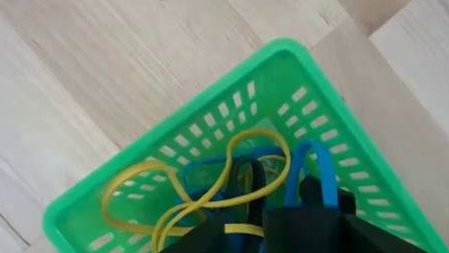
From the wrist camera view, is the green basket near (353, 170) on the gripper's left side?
No
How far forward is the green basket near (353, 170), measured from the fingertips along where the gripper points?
3.4 centimeters
